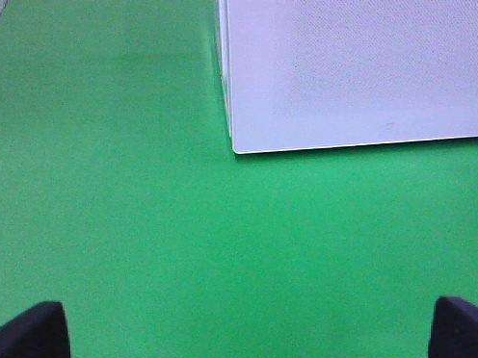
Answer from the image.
> Where is the point at x=379, y=67 left-right relative to the gripper fingers, and how far? I need it in mm. Roughly is fine.
right by 133
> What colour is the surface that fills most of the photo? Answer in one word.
Green
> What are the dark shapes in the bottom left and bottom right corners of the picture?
They look like the tips of the gripper's fingers.
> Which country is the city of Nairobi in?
Nairobi is in Kenya.
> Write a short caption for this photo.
A pale, boxy object rests on a plain surface, with dark gripper tips in the lower corners.
> Robot self-check: advance 270 millimetres in gripper direction; still short of the point at x=379, y=67? Answer yes or no.
Yes.
